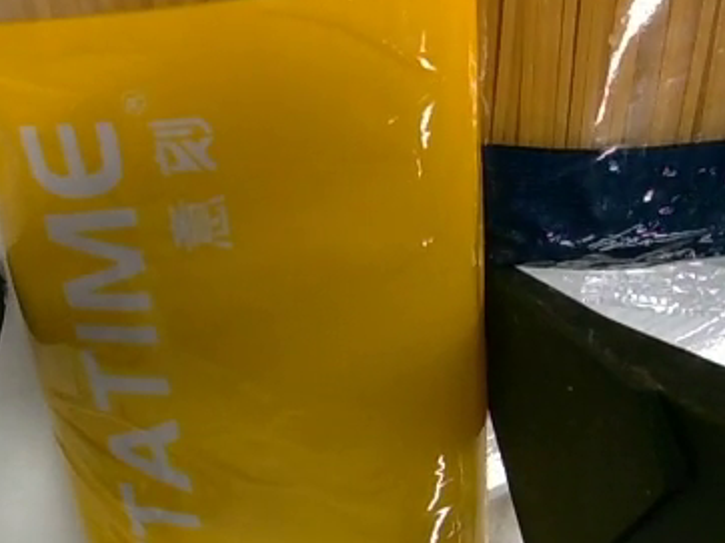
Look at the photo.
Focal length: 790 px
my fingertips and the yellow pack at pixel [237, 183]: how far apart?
~4.1 centimeters
